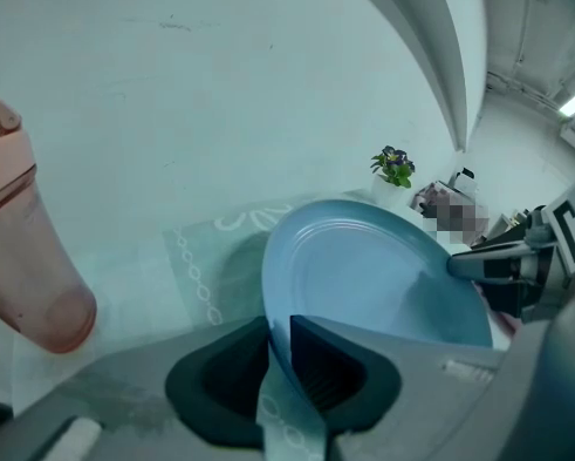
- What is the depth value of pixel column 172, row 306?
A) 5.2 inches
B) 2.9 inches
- A) 5.2 inches
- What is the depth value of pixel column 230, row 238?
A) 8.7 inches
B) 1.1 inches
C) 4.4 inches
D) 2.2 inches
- A) 8.7 inches
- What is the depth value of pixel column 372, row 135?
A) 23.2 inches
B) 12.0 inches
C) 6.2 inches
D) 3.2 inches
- A) 23.2 inches
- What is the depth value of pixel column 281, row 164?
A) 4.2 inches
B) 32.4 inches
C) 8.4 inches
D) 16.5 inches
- D) 16.5 inches
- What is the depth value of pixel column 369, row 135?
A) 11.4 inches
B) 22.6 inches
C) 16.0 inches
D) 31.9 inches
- B) 22.6 inches
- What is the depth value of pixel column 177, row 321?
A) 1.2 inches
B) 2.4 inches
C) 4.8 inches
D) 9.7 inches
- C) 4.8 inches
